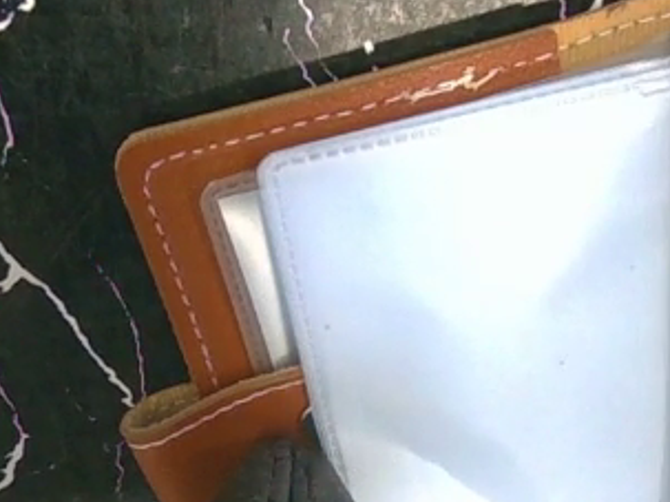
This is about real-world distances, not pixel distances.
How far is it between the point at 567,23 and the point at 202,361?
6.6 cm

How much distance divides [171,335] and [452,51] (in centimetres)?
5.6

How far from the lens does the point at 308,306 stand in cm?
13.1

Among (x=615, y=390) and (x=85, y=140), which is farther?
(x=615, y=390)

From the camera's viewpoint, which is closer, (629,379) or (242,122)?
(242,122)

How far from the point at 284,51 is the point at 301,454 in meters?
0.056

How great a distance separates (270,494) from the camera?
0.387 feet

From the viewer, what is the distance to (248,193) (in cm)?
12.5

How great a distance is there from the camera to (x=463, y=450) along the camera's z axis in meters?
0.144

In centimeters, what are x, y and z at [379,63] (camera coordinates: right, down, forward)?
(0.6, -2.4, 12.7)

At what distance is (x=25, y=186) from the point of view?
0.415ft

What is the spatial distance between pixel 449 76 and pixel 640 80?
2.5 centimetres

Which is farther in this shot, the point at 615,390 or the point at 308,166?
the point at 615,390

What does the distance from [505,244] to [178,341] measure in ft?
0.162

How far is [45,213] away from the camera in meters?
0.129

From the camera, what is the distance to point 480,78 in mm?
125

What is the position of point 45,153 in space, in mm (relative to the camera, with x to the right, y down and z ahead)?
(-38, -12, 125)

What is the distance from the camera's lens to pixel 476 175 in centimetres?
12.8

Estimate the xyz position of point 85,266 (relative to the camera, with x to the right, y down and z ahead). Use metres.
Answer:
(-0.035, 0.002, 0.133)

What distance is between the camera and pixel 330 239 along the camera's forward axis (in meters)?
0.128

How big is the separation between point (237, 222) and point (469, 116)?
0.033m
